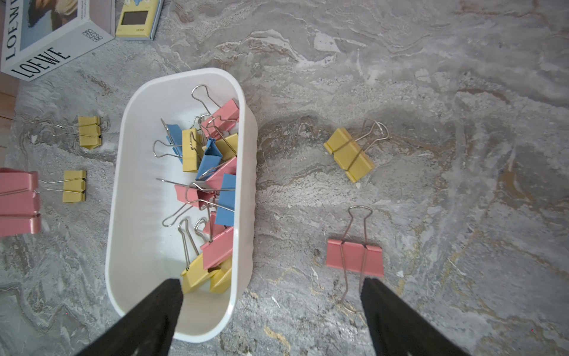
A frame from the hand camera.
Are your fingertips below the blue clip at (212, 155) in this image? Yes.
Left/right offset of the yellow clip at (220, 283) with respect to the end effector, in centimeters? Left by 6.1 centimeters.
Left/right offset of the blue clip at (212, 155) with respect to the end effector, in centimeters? Left by 7.3 centimeters.
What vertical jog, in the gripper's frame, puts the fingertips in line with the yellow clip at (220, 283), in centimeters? Down by 11.4 centimeters.
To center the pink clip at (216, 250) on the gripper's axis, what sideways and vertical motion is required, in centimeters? Left by 6.4 centimeters, down by 7.9 centimeters.
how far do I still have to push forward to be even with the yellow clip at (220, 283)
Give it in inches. 3.4 inches.
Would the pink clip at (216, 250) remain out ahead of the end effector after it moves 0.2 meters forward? No.
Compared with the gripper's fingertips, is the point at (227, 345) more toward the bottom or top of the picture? Bottom.
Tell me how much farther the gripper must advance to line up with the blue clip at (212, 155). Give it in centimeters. 15.5 centimeters.
